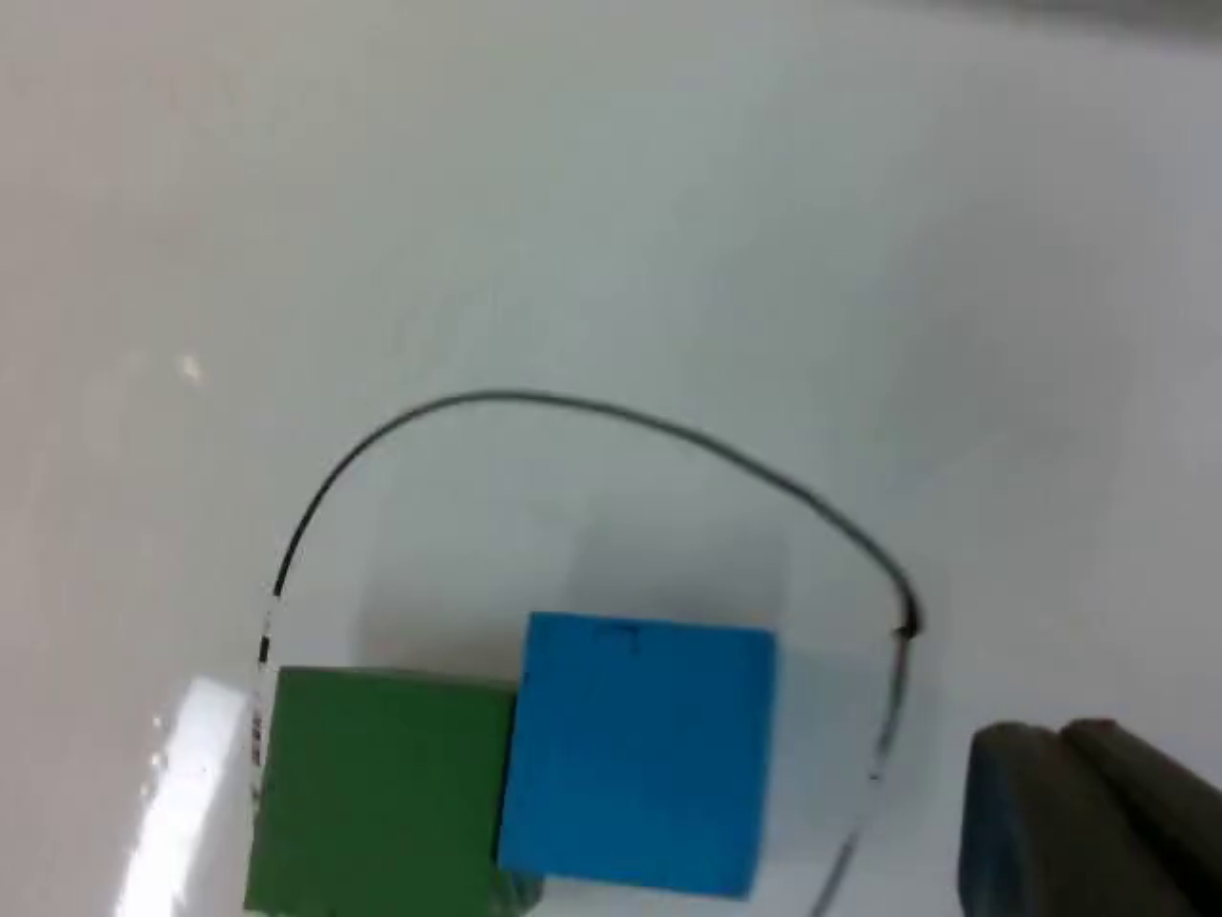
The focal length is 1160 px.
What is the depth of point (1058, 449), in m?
0.268
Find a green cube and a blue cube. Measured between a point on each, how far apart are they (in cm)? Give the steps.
Green cube: at (379, 788), depth ≈ 23.0 cm
Blue cube: at (640, 749), depth ≈ 22.1 cm
Difference in the image plane ≈ 5.2 cm
Depth difference = 23.0 - 22.1 = 0.9 cm
Total distance = sqrt(difference in the image plane^2 + depth difference^2) = sqrt(5.2^2 + 0.9^2) = 5.3 cm
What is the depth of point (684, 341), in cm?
28.9
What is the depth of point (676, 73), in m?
0.302
